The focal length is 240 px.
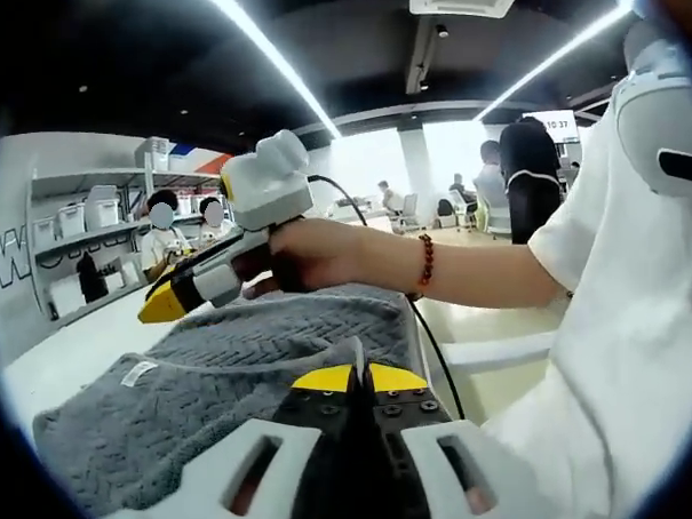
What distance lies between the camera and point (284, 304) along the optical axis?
0.32 m

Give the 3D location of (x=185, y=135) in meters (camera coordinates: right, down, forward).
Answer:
(-2.534, -1.919, 2.799)

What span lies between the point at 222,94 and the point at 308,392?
11.813 feet

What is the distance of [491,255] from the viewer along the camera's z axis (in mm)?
218

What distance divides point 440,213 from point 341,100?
11.512 ft

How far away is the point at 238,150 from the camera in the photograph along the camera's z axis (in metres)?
4.18

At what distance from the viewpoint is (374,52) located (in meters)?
2.33

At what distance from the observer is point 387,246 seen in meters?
0.21

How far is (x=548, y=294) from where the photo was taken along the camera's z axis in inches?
8.08

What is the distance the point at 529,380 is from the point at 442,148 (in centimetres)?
621.1

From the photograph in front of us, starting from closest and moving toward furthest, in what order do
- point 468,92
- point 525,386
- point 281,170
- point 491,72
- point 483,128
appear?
point 281,170 < point 525,386 < point 491,72 < point 468,92 < point 483,128

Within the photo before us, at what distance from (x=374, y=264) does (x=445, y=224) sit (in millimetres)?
5845

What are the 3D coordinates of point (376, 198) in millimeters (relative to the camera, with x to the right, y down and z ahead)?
(517, -1036, 3982)

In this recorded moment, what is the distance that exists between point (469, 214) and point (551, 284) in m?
4.88

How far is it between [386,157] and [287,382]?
19.760ft

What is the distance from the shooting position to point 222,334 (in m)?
0.26

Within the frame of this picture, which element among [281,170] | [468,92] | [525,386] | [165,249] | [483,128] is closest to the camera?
[281,170]

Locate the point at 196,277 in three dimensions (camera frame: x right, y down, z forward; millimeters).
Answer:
(-112, 13, 155)

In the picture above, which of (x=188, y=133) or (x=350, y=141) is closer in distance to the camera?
(x=188, y=133)

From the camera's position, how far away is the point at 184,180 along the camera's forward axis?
251.6 centimetres

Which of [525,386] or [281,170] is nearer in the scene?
[281,170]

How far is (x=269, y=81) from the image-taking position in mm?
2515

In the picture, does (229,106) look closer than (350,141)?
Yes
